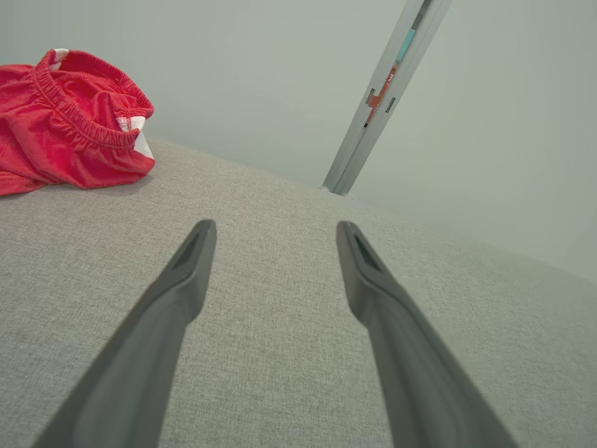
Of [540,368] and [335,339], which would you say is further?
[540,368]

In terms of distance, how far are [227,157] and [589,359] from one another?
72.4 centimetres

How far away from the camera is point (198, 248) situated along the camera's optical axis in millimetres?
87

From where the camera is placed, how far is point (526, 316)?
1.272 feet

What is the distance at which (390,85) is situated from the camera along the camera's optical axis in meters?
0.68

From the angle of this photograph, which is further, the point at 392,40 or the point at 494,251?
the point at 392,40

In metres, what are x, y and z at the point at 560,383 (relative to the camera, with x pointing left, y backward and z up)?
(-0.258, -0.315, -0.158)

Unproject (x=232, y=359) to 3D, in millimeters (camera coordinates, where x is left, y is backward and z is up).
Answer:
(45, -209, -94)

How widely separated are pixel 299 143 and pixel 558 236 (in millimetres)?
781

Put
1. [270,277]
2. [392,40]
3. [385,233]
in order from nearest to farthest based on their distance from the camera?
[270,277], [385,233], [392,40]

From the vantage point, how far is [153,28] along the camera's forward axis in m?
0.59

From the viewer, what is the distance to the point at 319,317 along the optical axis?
0.26 meters

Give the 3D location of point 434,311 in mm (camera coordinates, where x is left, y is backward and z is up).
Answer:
(-139, -326, -89)

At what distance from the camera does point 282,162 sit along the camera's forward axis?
0.77 m

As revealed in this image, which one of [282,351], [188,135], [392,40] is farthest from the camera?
[188,135]

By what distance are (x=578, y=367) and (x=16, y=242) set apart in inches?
21.95

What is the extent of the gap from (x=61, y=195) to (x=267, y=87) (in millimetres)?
517

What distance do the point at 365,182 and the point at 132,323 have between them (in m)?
0.79

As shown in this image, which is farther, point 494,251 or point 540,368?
point 494,251

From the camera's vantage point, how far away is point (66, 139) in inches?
10.47

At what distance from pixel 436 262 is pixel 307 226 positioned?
0.18 m

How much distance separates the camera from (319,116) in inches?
27.88

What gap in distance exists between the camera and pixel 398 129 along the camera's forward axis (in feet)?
2.40
